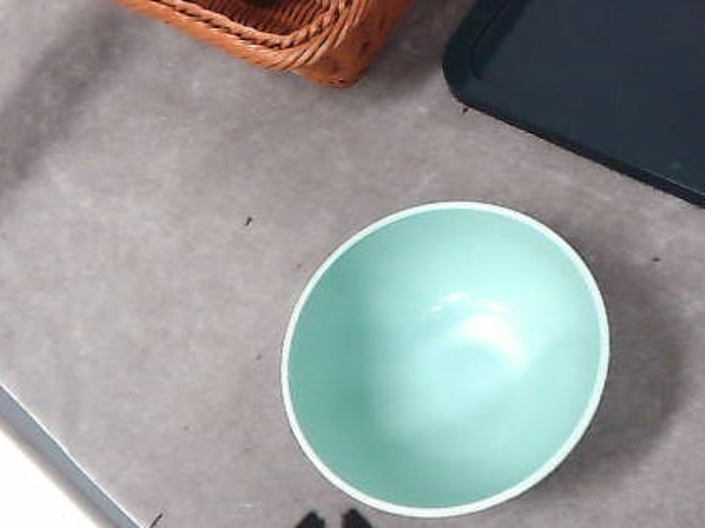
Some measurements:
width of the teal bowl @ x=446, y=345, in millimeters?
120

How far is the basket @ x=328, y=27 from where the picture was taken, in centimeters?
34

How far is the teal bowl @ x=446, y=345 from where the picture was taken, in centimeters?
33

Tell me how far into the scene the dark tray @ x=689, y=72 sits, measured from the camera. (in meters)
0.32

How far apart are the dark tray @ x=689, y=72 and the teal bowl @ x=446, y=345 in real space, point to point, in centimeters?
16

